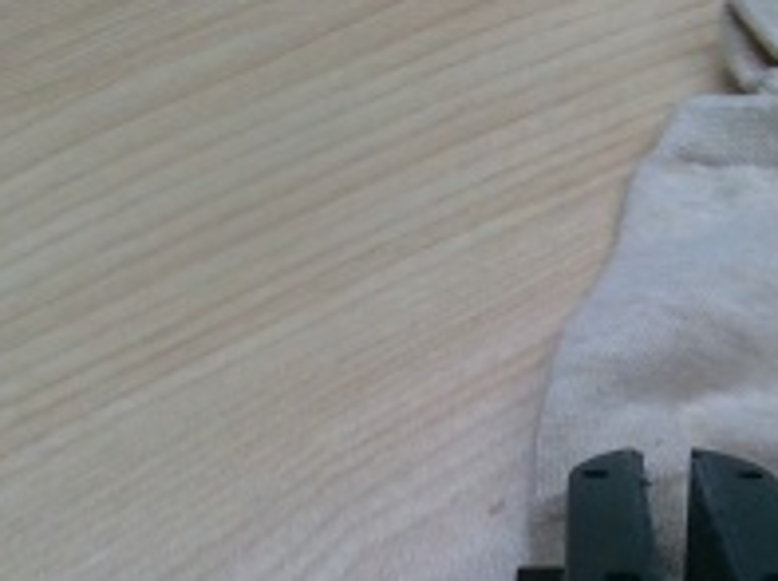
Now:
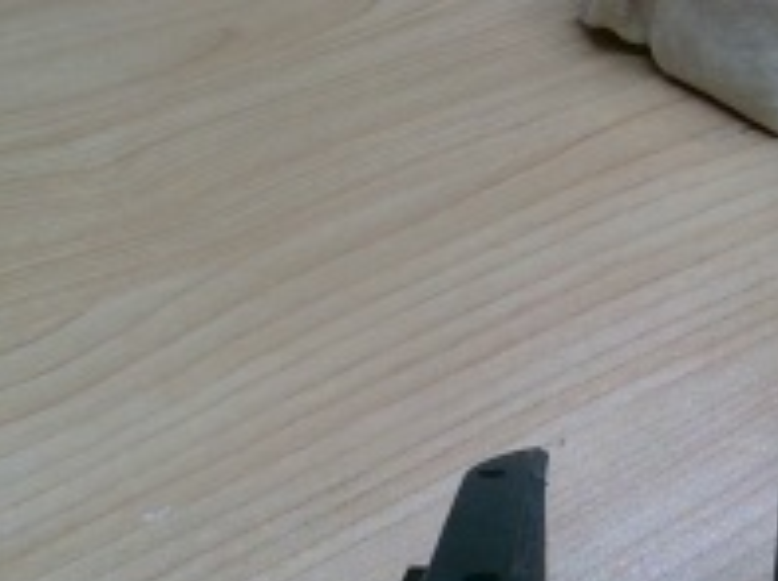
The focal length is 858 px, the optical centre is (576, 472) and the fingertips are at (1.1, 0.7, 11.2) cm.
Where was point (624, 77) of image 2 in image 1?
out of view
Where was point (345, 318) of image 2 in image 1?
[172, 166]
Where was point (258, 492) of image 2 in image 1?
[68, 343]
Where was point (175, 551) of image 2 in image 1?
out of view
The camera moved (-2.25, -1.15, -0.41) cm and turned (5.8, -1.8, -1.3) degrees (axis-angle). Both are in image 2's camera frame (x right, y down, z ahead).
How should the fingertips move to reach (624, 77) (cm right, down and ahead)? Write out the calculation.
In image 1: out of view, so can't triangulate
Depth ≈ 22.3 cm
Right of the camera = (x - centre x) × depth / focal length = (624 - 576) × 22.3 / 858 = 1.2 cm
Down from the camera = (y - centre y) × depth / focal length = (77 - 472) × 22.3 / 858 = -10.3 cm
Offset = (right, down, depth) - fingertips = (1.2, -10.3, 22.3) - (1.1, 0.7, 11.2) = (0.1, -11.0, 11.1) cm
Would closing now pinch that exact spot? no
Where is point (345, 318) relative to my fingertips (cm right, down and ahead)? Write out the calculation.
In image 1: (172, 166)
Lens distortion: small
With the camera's turn undone = (172, 166) rotated by (-5.8, 1.8, 1.3) degrees = (222, 256)
Shift in x = 222 - 345 = -123 px
Pixels from centre = 222 - 576 = -354 px
Depth = (focal length × move right - pixels from centre × move ahead) / shift = (858 × (-2.25) - (-354) × (-0.41)) / (-123) = (-1930.5 - 145.14) / (-123) = -2075.64 / (-123) = 16.9 cm
Right of the camera = (x - centre x) × depth / focal length = (345 - 576) × 16.9 / 858 = -4.5 cm
Down from the camera = (y - centre y) × depth / focal length = (318 - 472) × 16.9 / 858 = -3.0 cm
Offset = (right, down, depth) - fingertips = (-4.5, -3.0, 16.9) - (1.1, 0.7, 11.2) = (-5.6, -3.7, 5.7) cm
Would closing now pinch that exact spot? no
